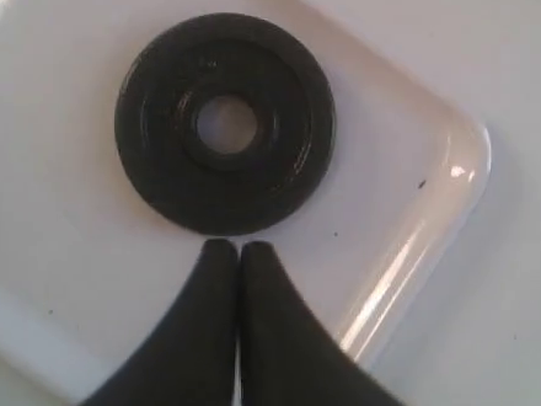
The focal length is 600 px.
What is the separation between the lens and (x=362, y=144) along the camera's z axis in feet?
0.914

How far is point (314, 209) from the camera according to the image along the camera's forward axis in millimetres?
275

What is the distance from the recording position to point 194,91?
0.849 ft

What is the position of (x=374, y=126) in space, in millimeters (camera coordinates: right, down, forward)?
(48, -35, 280)

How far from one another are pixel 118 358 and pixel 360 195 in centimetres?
12.8

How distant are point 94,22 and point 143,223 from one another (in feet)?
0.314

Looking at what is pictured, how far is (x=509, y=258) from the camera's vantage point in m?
0.281

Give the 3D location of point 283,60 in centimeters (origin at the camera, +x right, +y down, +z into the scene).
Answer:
(0.6, -6.3, 26.5)

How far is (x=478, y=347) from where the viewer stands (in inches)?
10.92

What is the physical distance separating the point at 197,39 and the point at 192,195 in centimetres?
6.9

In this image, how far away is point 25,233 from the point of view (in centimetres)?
26.4

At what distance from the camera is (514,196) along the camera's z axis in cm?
28.3

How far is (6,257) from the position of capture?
26.3 cm

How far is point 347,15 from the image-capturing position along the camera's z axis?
28.2 centimetres

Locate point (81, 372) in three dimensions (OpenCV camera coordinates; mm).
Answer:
(-80, 72, 263)

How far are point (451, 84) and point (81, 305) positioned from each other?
195 mm

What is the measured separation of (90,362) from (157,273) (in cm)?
4.6

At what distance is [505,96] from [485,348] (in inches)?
4.51
